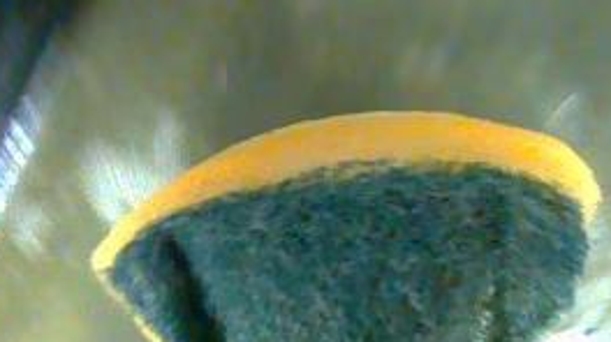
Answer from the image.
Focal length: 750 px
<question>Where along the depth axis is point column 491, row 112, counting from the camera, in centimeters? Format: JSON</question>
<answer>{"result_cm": 16.6}</answer>
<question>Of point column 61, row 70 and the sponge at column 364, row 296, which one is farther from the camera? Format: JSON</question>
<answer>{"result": "point column 61, row 70"}</answer>
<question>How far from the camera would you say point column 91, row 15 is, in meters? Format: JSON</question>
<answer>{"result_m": 0.171}</answer>
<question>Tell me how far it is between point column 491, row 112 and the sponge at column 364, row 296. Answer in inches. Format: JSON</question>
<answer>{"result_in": 3.5}</answer>
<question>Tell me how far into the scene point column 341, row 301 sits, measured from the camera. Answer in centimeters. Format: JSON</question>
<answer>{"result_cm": 8.9}</answer>
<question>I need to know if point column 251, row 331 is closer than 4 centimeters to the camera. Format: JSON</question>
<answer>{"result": false}</answer>
